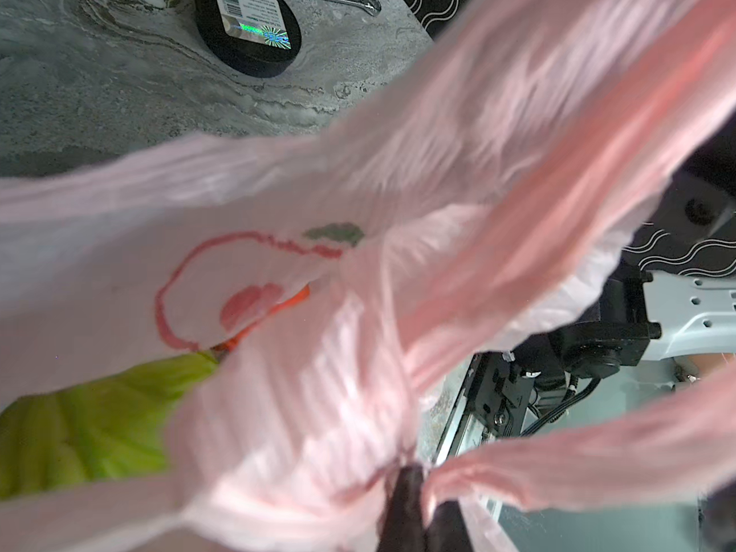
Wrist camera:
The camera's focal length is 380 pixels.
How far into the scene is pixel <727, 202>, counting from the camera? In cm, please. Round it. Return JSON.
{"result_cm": 9}
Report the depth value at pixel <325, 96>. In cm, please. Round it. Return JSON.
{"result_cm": 38}
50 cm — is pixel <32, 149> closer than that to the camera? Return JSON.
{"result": true}
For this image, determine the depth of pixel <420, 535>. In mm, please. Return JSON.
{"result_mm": 71}
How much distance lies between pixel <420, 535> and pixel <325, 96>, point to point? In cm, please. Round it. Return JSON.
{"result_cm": 38}
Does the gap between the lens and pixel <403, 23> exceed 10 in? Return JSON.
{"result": true}
